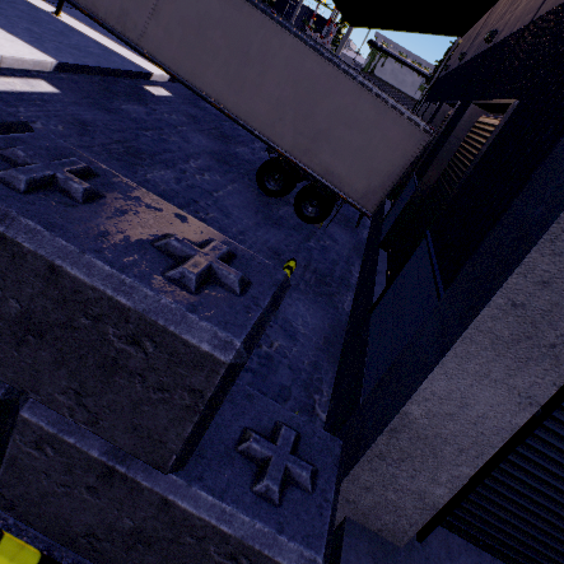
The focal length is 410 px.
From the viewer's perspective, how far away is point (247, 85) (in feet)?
33.2

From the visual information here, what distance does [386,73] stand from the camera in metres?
62.8

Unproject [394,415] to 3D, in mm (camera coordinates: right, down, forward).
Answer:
(797, 912, 2899)

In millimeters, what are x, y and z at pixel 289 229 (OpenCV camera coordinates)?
(242, -1386, 10367)

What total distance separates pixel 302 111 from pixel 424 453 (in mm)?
9038

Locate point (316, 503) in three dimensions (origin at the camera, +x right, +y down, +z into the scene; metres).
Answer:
(0.24, 1.37, 2.74)

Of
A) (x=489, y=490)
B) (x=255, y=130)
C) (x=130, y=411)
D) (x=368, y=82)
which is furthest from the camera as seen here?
(x=255, y=130)

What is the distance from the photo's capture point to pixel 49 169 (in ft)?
7.74

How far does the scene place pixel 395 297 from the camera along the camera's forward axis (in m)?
5.31

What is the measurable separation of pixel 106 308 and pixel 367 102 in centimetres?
922

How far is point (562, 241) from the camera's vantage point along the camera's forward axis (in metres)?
2.09

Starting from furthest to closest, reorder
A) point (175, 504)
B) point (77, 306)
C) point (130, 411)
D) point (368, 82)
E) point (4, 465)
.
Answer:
point (368, 82), point (4, 465), point (175, 504), point (130, 411), point (77, 306)

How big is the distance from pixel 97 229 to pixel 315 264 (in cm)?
760

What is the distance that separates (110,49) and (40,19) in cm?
185

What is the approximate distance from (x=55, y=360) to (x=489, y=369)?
2471mm

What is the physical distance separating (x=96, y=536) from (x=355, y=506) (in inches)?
69.1

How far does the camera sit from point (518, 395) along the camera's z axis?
2553mm

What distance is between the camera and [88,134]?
876 centimetres

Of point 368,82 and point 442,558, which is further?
point 368,82

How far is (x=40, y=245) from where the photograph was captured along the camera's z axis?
2.03 meters

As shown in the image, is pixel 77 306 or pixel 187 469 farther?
pixel 187 469

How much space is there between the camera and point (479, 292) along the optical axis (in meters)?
2.54
